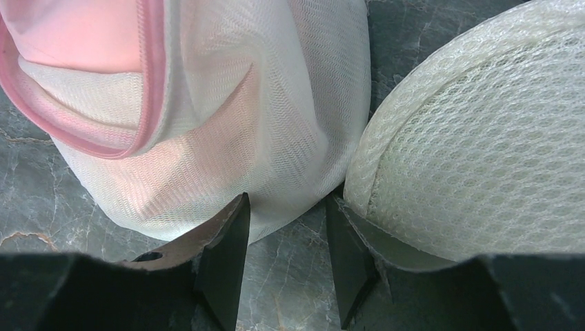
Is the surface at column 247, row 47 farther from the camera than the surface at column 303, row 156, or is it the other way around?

the surface at column 303, row 156

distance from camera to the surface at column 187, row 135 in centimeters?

12.4 cm

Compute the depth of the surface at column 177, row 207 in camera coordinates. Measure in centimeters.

13.9 cm

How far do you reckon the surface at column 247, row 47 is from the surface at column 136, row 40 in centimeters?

4.2 cm

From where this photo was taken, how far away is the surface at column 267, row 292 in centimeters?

15.9 cm

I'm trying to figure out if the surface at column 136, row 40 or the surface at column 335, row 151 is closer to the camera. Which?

the surface at column 136, row 40

